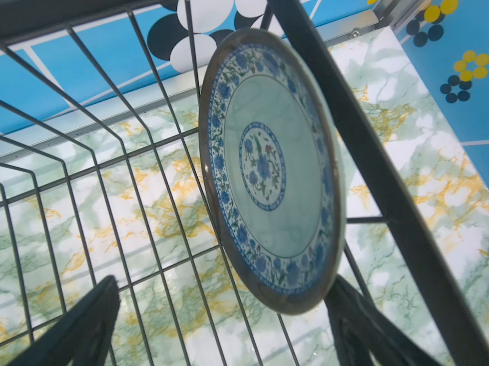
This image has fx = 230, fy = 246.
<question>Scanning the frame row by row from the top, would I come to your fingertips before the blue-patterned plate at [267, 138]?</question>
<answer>No.</answer>
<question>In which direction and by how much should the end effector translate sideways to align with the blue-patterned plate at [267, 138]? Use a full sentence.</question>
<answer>The left/right gap between the gripper fingers and the blue-patterned plate measures 2.8 cm to the right.</answer>
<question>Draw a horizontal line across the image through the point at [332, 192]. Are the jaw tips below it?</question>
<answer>Yes.</answer>
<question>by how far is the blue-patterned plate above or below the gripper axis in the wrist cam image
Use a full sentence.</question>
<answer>The gripper's vertical error to the blue-patterned plate, expressed in its own frame, is 4.1 cm up.</answer>
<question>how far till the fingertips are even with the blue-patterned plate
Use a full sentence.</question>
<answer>Moving straight along its axis, the tool tip reaches the level of the blue-patterned plate after 5.6 cm.</answer>
